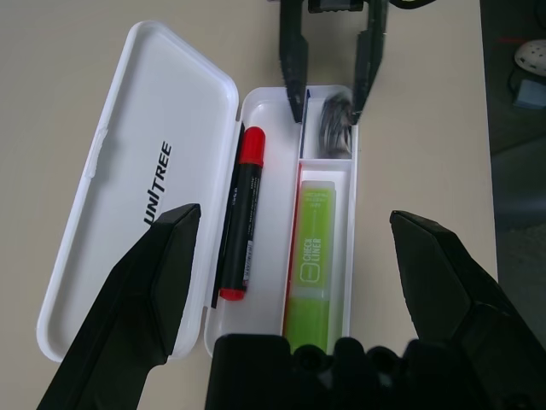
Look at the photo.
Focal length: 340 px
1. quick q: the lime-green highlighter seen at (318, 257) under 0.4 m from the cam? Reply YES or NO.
YES
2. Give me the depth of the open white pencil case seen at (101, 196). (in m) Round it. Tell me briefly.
Around 0.18 m.
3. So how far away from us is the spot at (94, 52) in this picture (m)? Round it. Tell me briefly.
About 0.34 m from the camera.
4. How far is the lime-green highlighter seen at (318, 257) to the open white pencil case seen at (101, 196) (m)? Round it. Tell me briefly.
Somewhere around 0.13 m.
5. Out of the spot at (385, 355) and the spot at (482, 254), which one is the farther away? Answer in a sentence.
The spot at (482, 254) is the farther one.
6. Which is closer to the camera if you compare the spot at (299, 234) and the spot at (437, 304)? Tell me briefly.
Going with the spot at (437, 304).
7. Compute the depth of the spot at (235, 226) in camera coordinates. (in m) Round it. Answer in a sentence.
The depth is 0.23 m.
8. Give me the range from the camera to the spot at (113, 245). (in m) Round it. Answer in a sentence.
The depth is 0.18 m.
